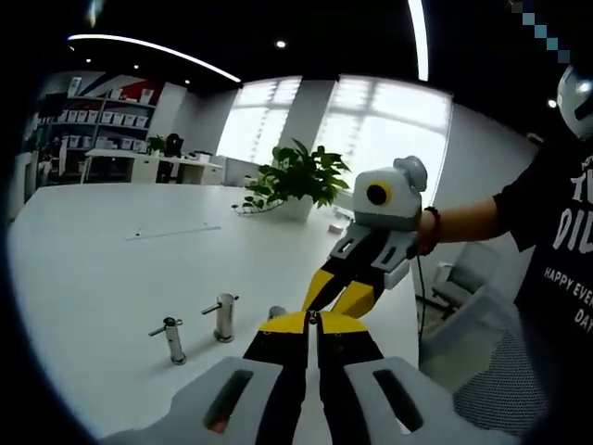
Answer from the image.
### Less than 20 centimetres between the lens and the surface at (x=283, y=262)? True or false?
false

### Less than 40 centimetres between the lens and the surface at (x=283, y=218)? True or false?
false

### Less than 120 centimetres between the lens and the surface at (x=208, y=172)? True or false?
false

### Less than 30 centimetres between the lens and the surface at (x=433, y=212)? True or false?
true

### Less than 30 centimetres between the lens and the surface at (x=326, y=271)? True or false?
true

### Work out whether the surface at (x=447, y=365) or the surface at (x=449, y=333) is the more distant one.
the surface at (x=449, y=333)

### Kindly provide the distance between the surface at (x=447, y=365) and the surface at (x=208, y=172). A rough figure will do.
355 centimetres

